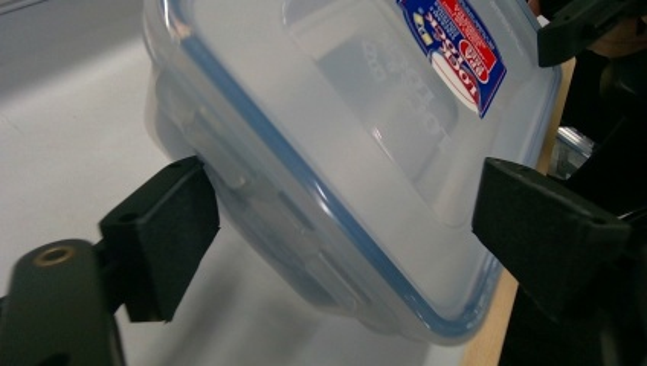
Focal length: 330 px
Depth-wise, how much farther is the spot at <496, 301> than the spot at <136, 258> in centimetres?

By about 11.0 centimeters.

Is the spot at <55, 205> in front of the spot at <74, 70>, as seen from the camera? (Y/N)

Y

From the camera, how far is the spot at <142, 105> in centimetres?

Roughly 15.9 centimeters from the viewpoint.

depth of the spot at <257, 311>
Answer in centimetres.

13.2 centimeters from the camera.

